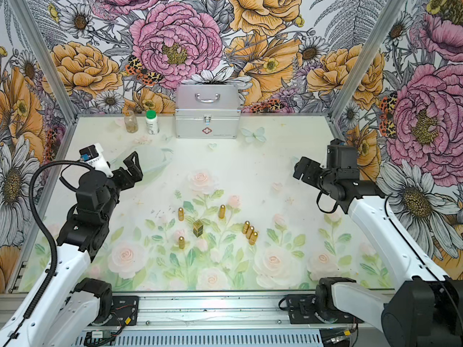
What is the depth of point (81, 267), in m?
0.524
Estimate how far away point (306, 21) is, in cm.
95.5
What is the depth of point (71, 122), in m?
1.269
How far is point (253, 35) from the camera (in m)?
0.989
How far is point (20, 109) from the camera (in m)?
0.908
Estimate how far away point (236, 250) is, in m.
0.865
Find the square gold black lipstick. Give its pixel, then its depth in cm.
(197, 226), 84.0 cm
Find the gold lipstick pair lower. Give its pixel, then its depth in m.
(252, 236), 0.847 m
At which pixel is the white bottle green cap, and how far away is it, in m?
(151, 120), 1.118 m
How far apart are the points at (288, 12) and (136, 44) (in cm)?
54.1
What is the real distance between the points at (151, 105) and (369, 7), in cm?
88.4
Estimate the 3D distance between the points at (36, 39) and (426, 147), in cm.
128.3
